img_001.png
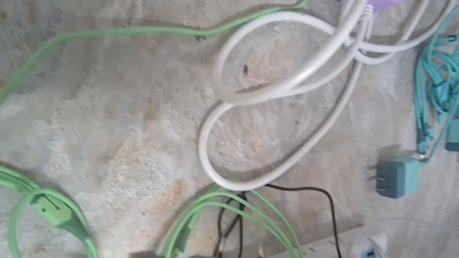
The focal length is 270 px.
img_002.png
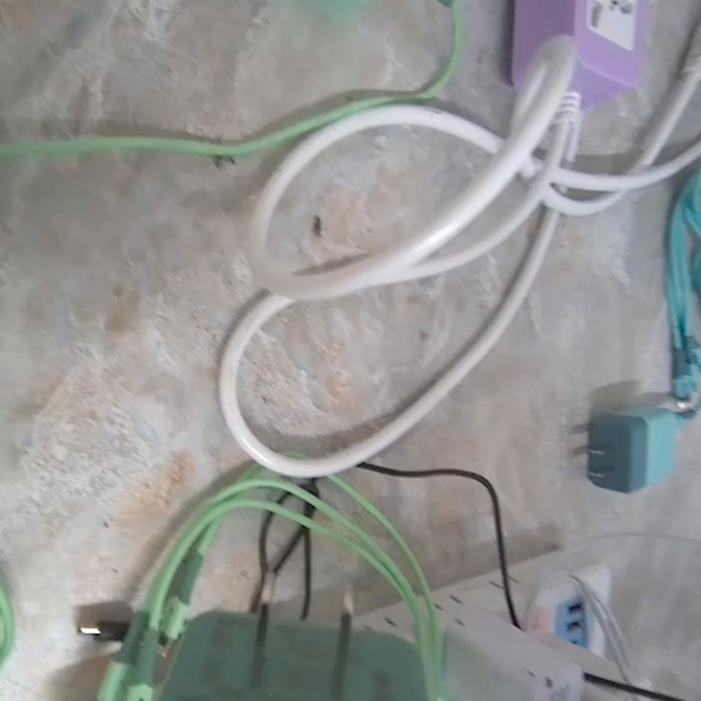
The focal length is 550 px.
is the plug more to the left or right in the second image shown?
right
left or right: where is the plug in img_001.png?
right
